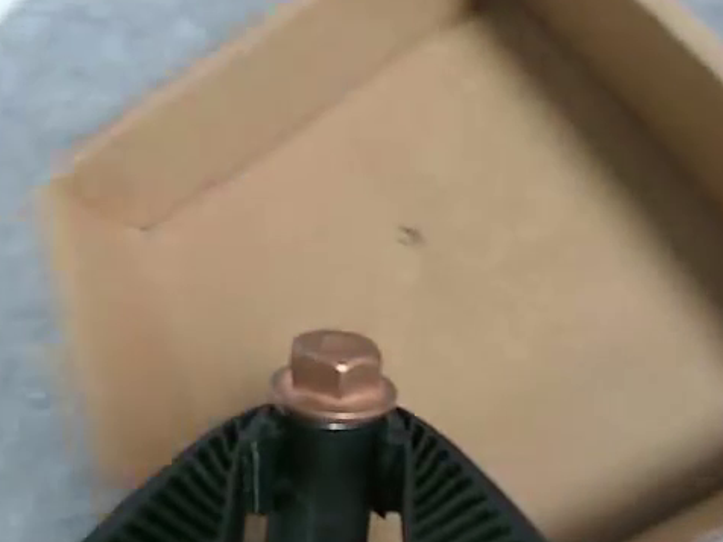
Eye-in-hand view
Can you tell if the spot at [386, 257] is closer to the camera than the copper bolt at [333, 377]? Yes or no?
no
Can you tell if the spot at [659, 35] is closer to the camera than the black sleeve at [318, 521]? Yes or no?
no
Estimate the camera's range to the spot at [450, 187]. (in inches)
The camera is 7.9 in from the spot at [450, 187].
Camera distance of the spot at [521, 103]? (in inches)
Around 7.9 in.
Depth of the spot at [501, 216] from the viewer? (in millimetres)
It's 190 mm away.
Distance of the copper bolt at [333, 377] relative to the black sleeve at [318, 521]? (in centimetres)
Looks like 2.6 cm.
